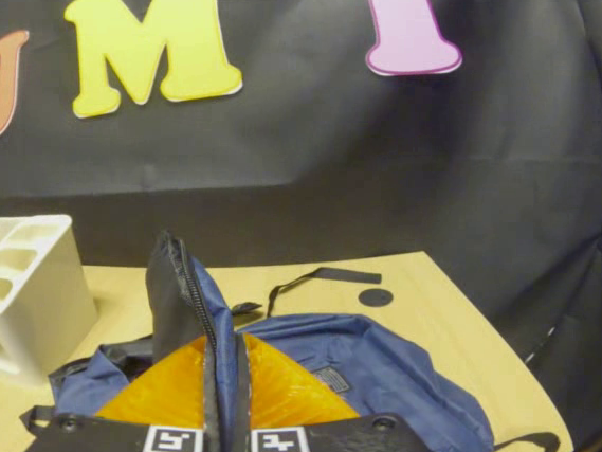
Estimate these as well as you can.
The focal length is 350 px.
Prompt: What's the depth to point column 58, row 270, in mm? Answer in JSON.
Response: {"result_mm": 366}

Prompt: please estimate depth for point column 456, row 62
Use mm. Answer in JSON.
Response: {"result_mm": 443}

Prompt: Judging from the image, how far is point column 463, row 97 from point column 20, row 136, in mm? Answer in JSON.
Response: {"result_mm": 911}

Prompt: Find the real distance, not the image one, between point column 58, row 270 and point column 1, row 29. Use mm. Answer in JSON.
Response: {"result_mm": 748}

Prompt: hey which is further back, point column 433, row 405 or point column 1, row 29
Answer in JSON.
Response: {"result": "point column 1, row 29"}

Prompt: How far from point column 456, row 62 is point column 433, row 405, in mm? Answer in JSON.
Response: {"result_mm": 526}

